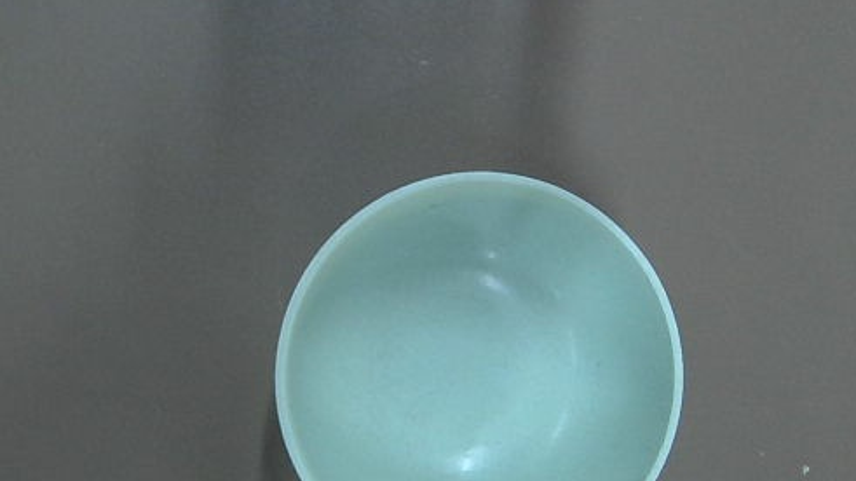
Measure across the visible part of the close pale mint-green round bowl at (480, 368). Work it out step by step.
True size: about 13.4 cm
Edges: (276, 378), (682, 378)
Apparent size = 682 - 276 = 406 px
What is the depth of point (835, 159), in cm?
33.3
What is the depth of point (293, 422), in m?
0.266
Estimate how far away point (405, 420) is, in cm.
31.3
